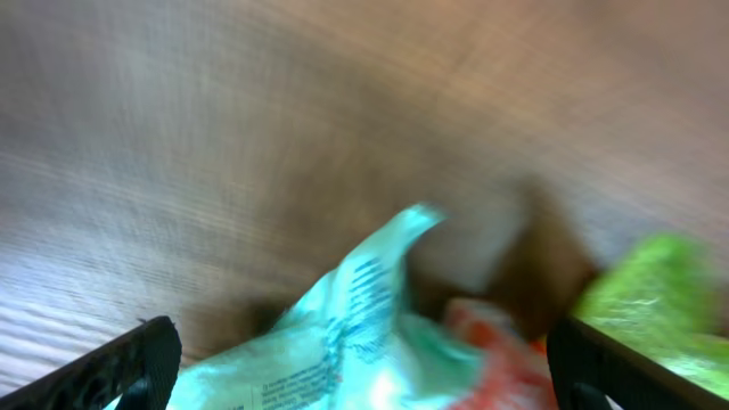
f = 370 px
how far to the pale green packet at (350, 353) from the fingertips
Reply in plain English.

Measured from the fingertips, the pale green packet at (350, 353) is 1.8 cm away.

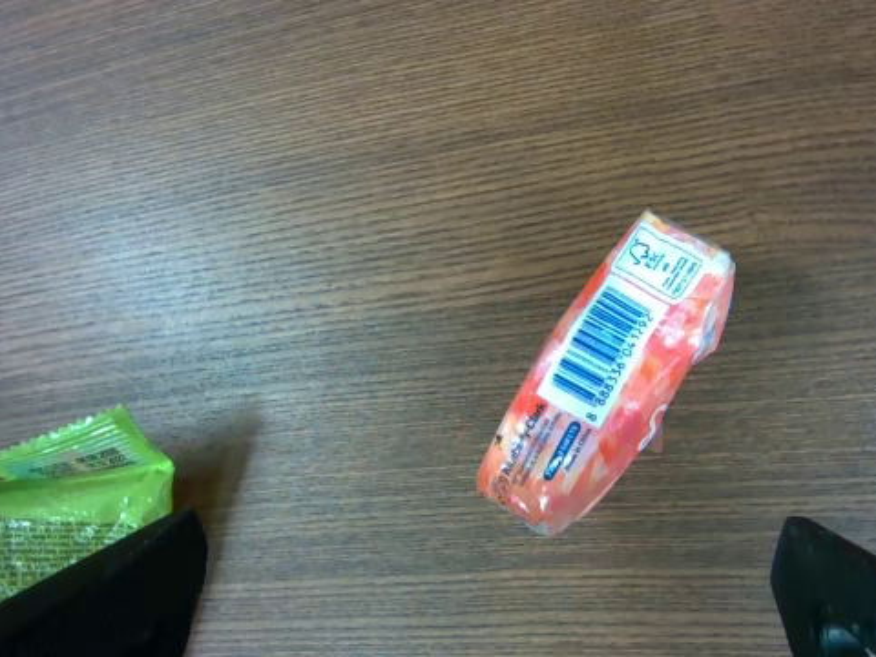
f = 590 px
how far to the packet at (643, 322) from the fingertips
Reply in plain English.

Measured from the fingertips, the packet at (643, 322) is 5.8 cm away.

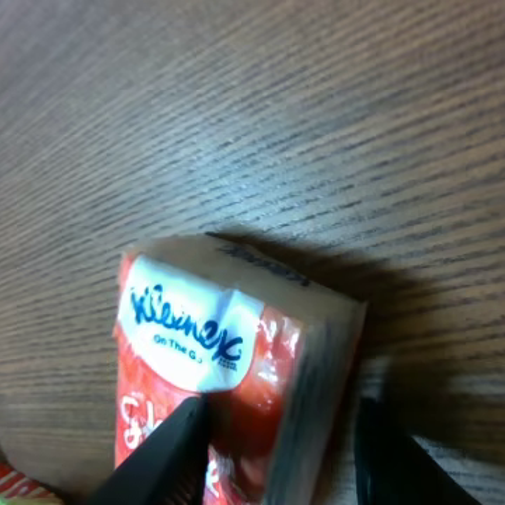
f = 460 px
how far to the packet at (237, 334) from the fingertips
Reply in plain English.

Measured from the fingertips, the packet at (237, 334) is 2.1 cm away.

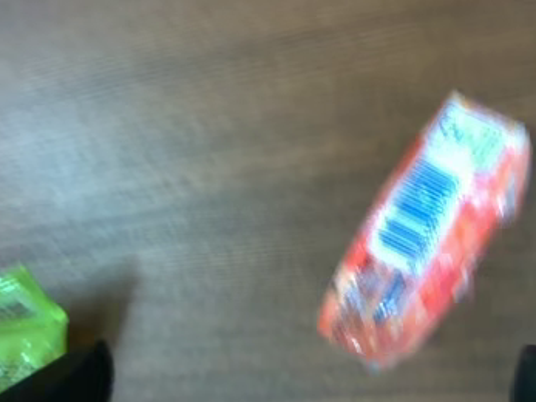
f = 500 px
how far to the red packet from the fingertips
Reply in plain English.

Measured from the fingertips, the red packet is 5.7 cm away.

